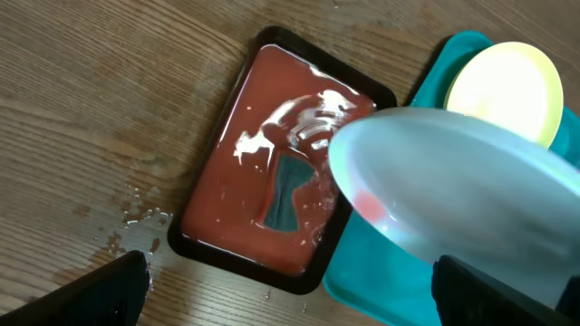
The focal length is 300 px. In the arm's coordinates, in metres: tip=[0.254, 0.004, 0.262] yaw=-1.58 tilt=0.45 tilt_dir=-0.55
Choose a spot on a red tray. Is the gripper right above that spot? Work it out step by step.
Red tray: at (235, 189)
Spot straight below the gripper: (236, 175)
Error right in the picture ≈ -0.002 m
Error up in the picture ≈ -0.017 m
Picture right, in the arm's axes = (cos(yaw), sin(yaw)) = (cos(-1.58), sin(-1.58)) = (-0.009, -1.000)
Picture up, in the arm's axes = (-sin(yaw), cos(yaw)) = (1.000, -0.009)
Move = error right · picture right + error up · picture up = -0.002 · (-0.009, -1.000) + (-0.017) · (1.000, -0.009) = (-0.017, 0.002) m
Target = tip + move = (0.254, 0.004) + (-0.017, 0.002) = (0.237, 0.006) m
Distance to move = √((-0.017)² + 0.002²) = 0.017 m
Lined up (within 0.02 m)? 0.017 < 0.02, so yes
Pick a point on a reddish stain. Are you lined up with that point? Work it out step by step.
Reddish stain: at (368, 204)
Spot straight below the gripper: (236, 175)
Error right in the picture ≈ 0.106 m
Error up in the picture ≈ -0.014 m
Picture right, in the arm's axes = (cos(yaw), sin(yaw)) = (cos(-1.58), sin(-1.58)) = (-0.009, -1.000)
Picture up, in the arm's axes = (-sin(yaw), cos(yaw)) = (1.000, -0.009)
Move = error right · picture right + error up · picture up = 0.106 · (-0.009, -1.000) + (-0.014) · (1.000, -0.009) = (-0.015, -0.106) m
Target = tip + move = (0.254, 0.004) + (-0.015, -0.106) = (0.239, -0.102) m
Distance to move = √((-0.015)² + (-0.106)²) = 0.107 m
Lined up (within 0.02 m)? 0.107 ≥ 0.02, so no
